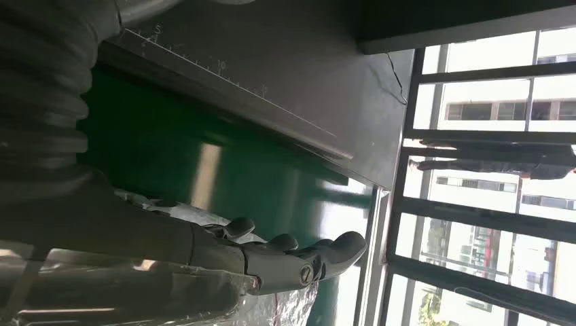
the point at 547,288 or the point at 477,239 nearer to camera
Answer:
Pretty sure it's the point at 547,288.
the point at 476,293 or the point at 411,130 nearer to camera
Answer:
Pretty sure it's the point at 476,293.
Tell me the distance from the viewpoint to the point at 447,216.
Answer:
8.0 ft.
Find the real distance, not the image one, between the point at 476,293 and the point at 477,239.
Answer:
Close to 1.3 ft.
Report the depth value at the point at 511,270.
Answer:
I'd estimate 7.1 ft.
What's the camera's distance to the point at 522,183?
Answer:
The point at 522,183 sits about 7.4 ft away.
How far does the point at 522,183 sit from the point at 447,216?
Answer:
Roughly 2.0 ft in a straight line.
